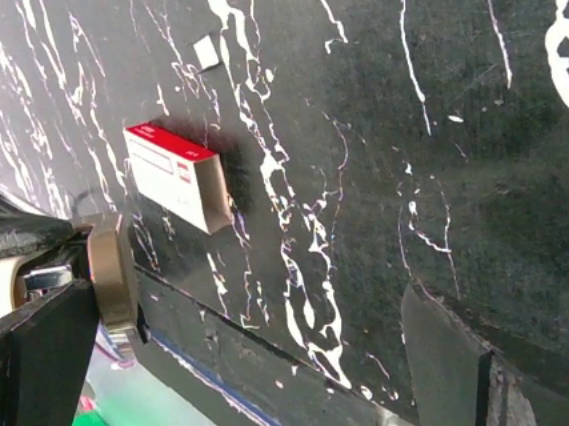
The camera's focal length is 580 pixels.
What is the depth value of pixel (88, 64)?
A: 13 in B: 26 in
A
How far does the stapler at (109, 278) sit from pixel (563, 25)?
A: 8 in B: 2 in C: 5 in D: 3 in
C
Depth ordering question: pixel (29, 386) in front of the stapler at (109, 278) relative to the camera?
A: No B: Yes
B
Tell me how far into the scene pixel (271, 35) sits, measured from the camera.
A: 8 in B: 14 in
A
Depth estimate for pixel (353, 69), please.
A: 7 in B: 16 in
A
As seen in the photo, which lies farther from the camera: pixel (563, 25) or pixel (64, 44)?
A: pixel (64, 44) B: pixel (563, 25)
A
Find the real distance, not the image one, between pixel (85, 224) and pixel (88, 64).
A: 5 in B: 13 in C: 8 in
C
